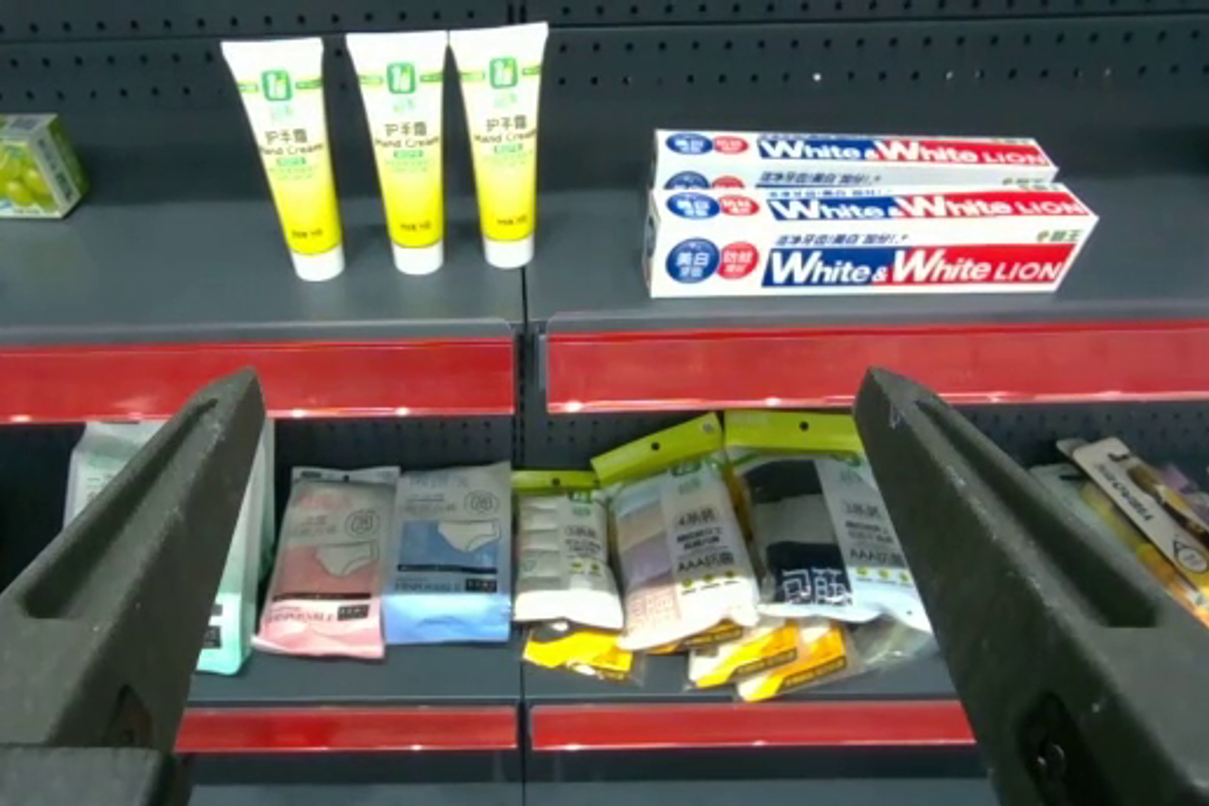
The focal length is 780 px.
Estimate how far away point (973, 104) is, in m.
0.586
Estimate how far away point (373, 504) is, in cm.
79.4
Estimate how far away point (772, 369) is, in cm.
38.4
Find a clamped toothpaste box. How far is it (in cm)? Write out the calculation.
Location: (750, 242)
Endpoints: (645, 244), (1085, 238)
Apparent size = √((1085 - 645)² + (244 - 238)²) = 440 px
True size ≈ 21.8 cm
Distance = focal length · true size / apparent size = 780 · 21.8 / 440 = 38.6 cm
